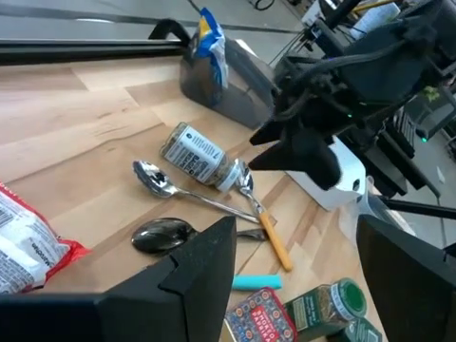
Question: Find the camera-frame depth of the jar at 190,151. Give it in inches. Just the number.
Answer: 16.1

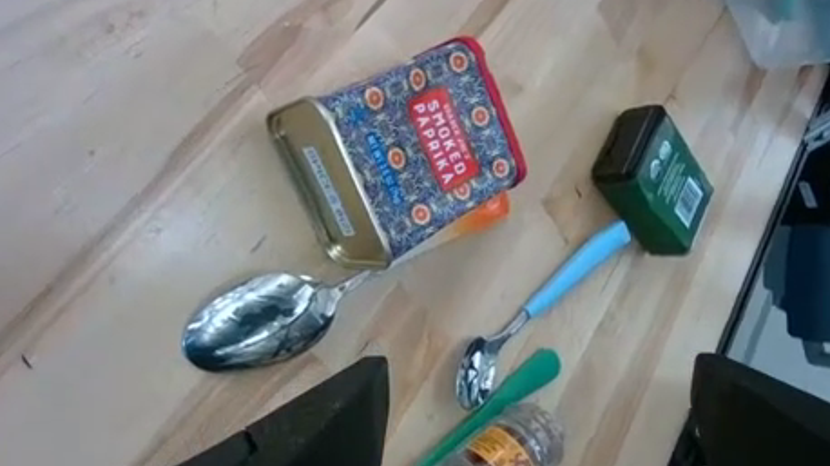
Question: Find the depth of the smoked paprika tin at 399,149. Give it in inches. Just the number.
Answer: 8.4

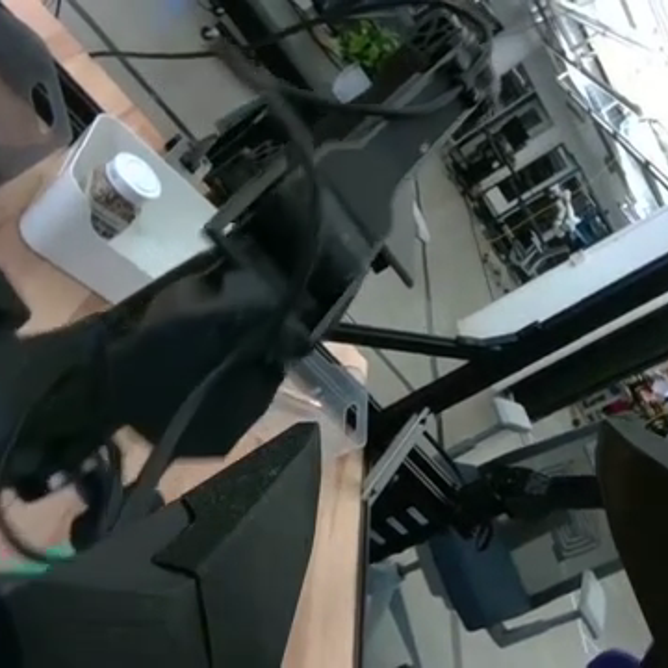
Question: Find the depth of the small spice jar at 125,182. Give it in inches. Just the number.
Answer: 19.0

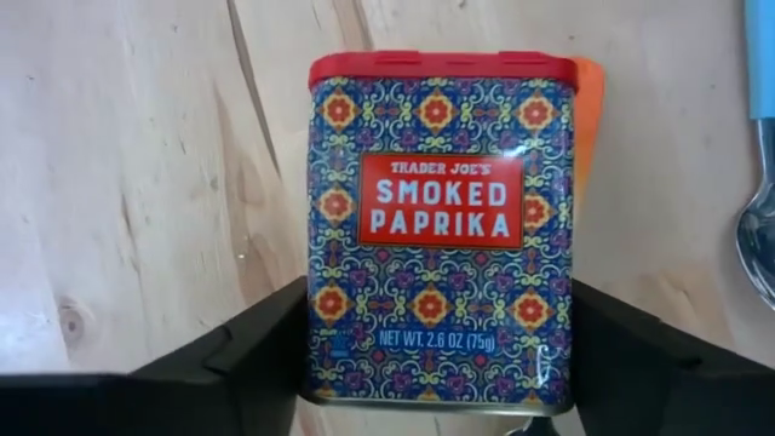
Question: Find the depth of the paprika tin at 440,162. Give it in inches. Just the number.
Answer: 3.4

